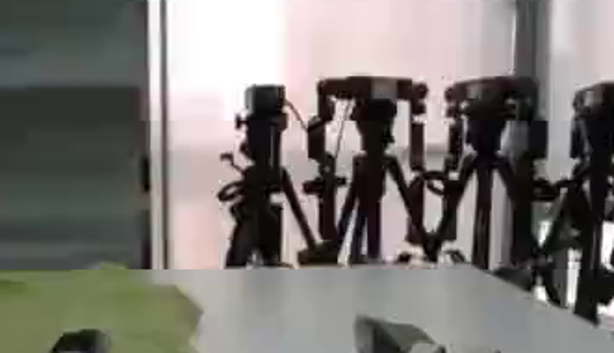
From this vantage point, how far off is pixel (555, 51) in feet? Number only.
6.4
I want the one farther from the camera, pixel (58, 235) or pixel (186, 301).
pixel (58, 235)
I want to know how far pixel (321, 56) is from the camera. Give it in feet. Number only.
6.0
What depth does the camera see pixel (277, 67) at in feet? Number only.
5.9
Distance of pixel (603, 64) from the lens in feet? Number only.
6.5
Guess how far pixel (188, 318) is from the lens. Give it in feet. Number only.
1.8
